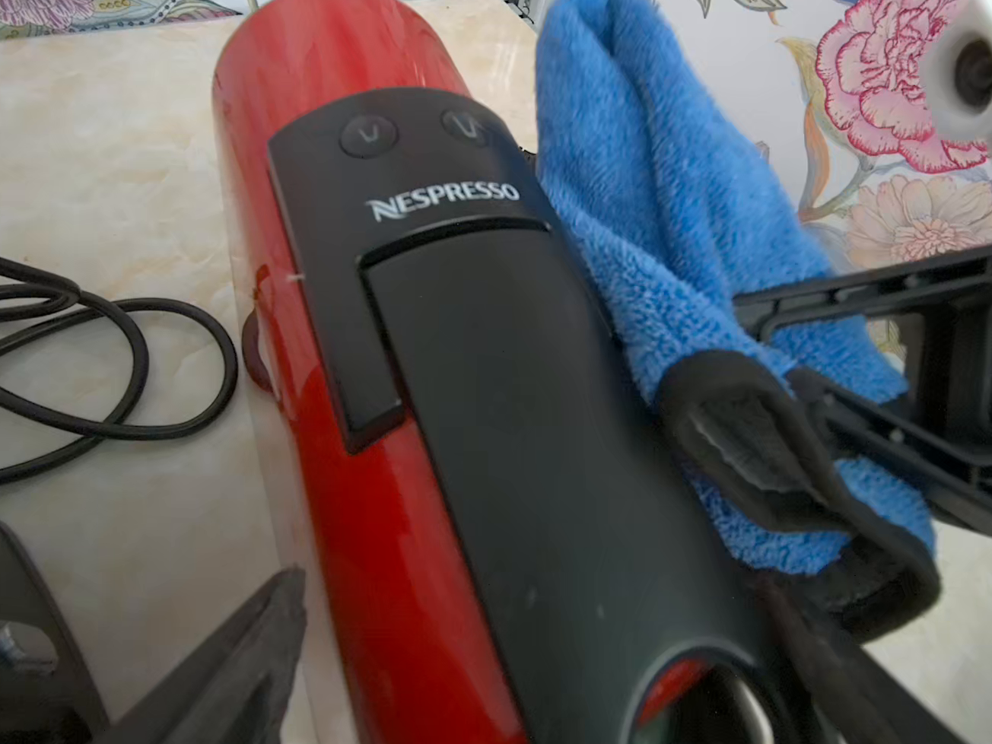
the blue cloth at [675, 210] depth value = 12.9 cm
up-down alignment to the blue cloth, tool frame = 5.1 cm up
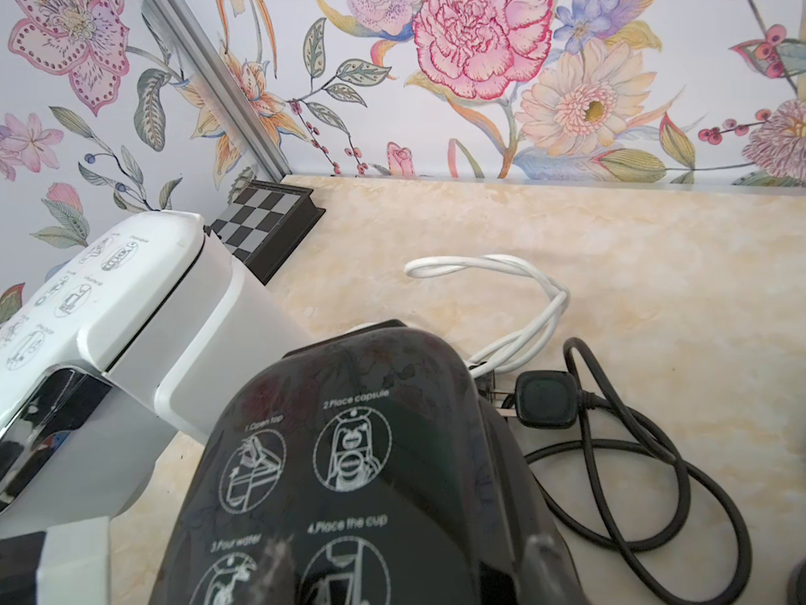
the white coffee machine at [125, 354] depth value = 22.5 cm
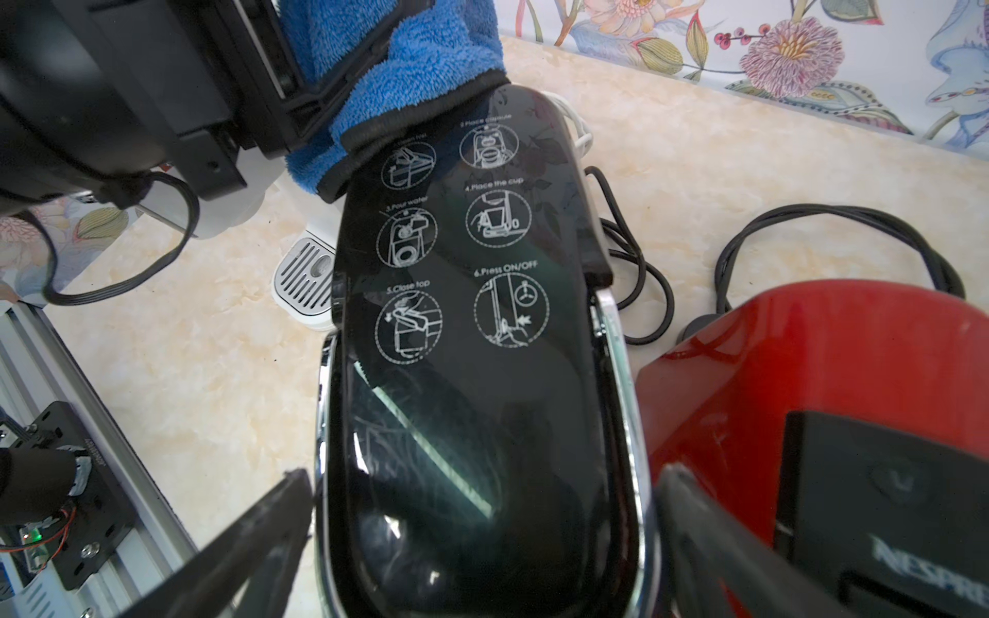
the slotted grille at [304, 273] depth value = 40.7 cm
